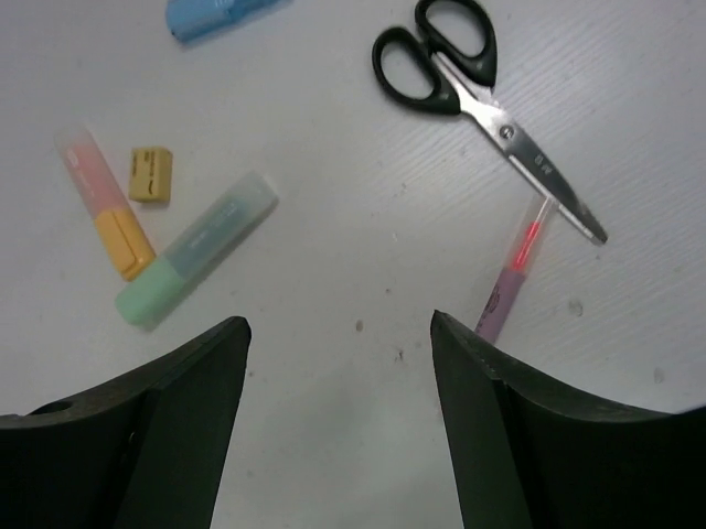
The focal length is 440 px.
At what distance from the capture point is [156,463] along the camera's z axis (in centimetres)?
8.0

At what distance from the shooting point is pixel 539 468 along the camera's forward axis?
0.06m

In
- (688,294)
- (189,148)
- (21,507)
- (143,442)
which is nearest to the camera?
(21,507)

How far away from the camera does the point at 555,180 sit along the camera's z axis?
8.36 inches

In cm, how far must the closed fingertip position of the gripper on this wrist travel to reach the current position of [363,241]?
9.5

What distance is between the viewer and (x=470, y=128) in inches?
8.94

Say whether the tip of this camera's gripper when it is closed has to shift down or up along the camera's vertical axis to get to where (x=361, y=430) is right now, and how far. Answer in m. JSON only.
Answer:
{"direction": "down", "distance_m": 0.067}

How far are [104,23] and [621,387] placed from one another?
0.38 meters

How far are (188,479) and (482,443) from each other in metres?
0.06

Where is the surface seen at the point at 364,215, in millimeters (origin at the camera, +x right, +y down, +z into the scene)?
(5, -28, 239)

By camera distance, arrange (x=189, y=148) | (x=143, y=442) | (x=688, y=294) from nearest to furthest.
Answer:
1. (x=143, y=442)
2. (x=688, y=294)
3. (x=189, y=148)

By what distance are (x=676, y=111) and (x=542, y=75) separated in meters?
0.06

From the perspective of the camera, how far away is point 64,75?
300mm

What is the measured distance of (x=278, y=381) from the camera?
24.5 cm

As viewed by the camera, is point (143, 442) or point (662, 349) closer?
point (143, 442)

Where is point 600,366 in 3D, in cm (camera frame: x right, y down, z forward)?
(11.6, 4.7, 20.5)

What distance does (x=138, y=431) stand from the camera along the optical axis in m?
0.07

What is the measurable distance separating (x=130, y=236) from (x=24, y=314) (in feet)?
0.35

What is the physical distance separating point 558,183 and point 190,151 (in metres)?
0.21

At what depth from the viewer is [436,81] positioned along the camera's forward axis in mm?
228

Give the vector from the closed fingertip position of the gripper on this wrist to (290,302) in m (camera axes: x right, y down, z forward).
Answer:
(-0.031, 0.001, 0.097)

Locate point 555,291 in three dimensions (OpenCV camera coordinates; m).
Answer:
(0.098, 0.012, 0.212)

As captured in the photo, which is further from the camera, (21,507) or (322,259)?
(322,259)

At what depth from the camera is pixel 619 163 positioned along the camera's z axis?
0.21 metres

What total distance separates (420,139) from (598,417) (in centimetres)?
19.3

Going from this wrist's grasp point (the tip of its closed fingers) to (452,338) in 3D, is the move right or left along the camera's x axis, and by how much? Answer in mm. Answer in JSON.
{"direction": "right", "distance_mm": 31}

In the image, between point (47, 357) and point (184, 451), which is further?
point (47, 357)
